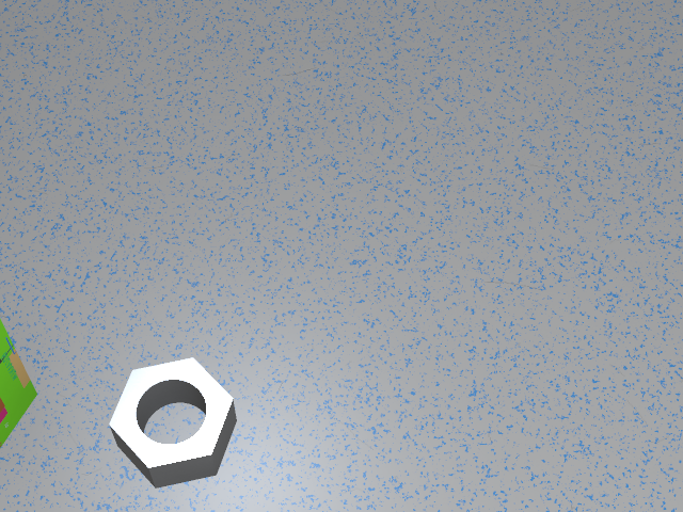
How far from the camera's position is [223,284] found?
19.95 inches

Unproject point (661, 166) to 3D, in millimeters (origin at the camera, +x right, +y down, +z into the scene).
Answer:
(133, -37, 535)

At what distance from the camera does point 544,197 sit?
52.7 cm

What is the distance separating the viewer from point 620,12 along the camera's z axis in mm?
578

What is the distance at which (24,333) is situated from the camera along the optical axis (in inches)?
19.52

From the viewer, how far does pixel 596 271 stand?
51.0 centimetres

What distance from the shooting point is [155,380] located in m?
0.463

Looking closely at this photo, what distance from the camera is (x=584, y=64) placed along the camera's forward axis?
22.15 inches

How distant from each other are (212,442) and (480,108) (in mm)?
193

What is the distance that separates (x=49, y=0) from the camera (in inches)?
22.87

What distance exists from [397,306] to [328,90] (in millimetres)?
110

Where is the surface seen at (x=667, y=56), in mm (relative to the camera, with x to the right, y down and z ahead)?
(143, -88, 565)

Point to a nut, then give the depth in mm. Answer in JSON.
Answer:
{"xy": [164, 392], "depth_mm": 471}
